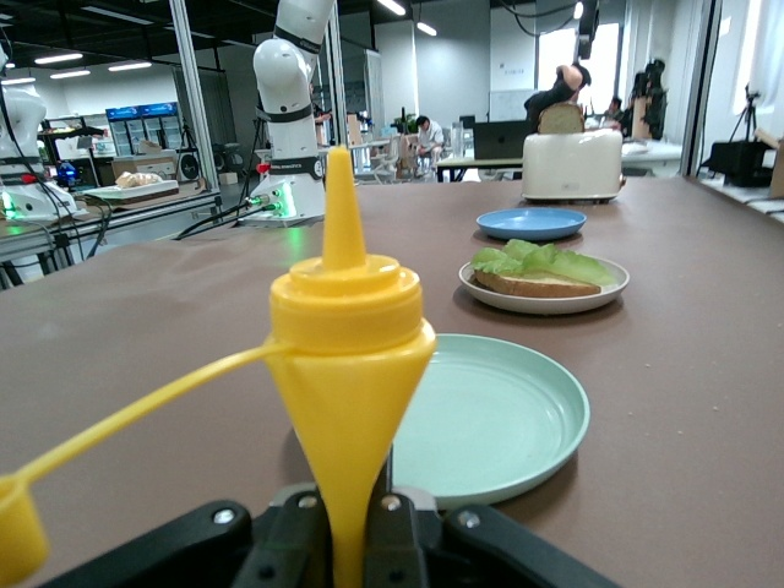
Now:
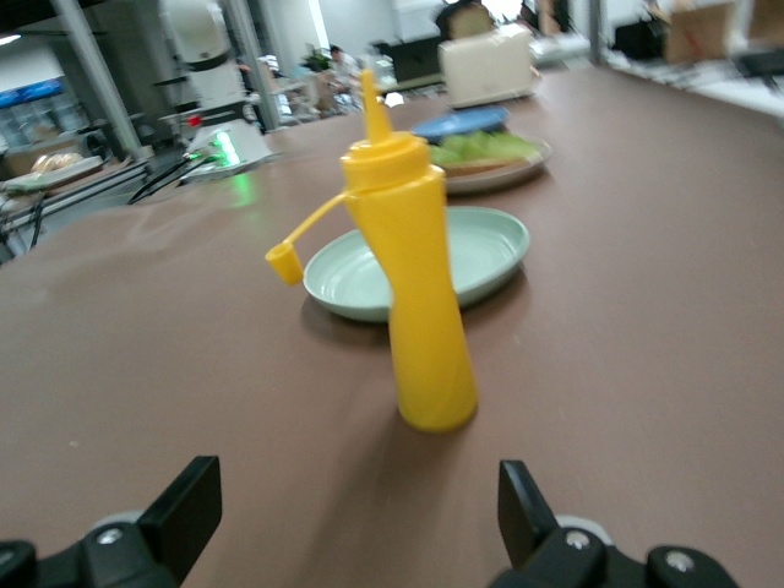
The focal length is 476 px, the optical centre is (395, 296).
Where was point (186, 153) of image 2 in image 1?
[248, 197]
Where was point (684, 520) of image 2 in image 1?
out of view
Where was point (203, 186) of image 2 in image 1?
[254, 234]
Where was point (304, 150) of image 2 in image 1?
[364, 214]
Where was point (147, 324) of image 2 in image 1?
[120, 401]
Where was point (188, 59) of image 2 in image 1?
[267, 110]
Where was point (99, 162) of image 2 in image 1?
[176, 186]
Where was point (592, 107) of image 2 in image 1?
[680, 228]
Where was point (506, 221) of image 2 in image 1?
[564, 378]
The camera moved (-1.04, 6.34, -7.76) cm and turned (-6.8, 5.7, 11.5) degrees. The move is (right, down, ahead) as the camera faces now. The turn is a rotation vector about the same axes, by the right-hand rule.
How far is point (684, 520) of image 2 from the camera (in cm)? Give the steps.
Same point in image 1: out of view, so can't triangulate
Depth ~ 18.4 cm
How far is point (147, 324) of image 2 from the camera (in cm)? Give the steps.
Same point in image 1: (120, 401)
Lens distortion: small
With the camera's turn undone = (120, 401) rotated by (6.8, -5.7, -11.5) degrees = (84, 407)
Shift in y = 407 - 324 = 83 px
Pixels from centre = 407 - 296 = 111 px
Depth = (focal length * move down - pixels from centre * move ahead) / shift = (476 * 6.34 - 111 * (-7.76)) / 83 = (3017.84 - (-861.36)) / 83 = 3879.2 / 83 = 46.7 cm
